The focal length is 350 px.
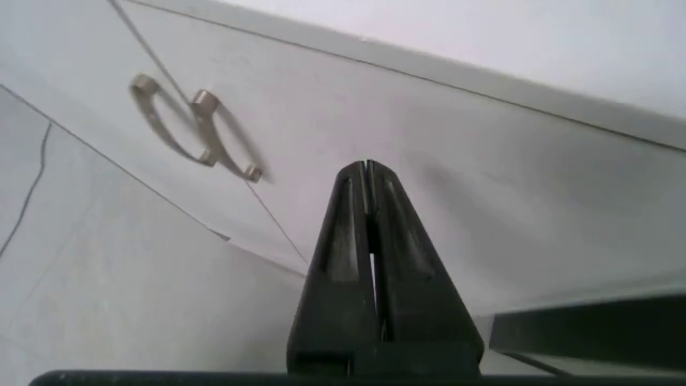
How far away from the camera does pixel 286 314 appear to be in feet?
3.154

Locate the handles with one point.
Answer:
(209, 130)
